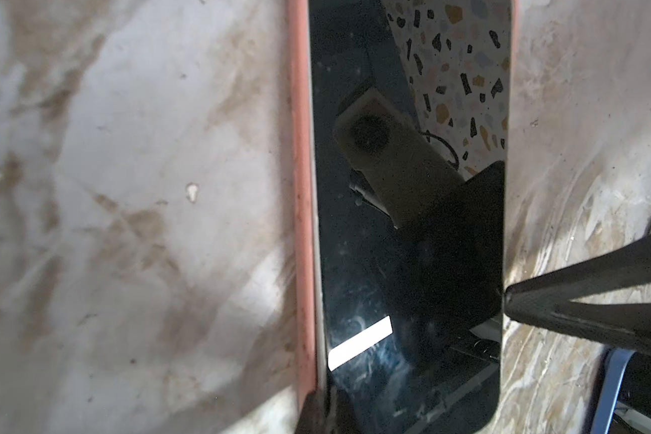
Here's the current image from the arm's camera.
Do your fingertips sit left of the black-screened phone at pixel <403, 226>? yes
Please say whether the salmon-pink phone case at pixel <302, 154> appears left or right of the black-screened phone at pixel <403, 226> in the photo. left
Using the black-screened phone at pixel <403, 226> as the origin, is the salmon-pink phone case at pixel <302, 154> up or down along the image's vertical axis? up
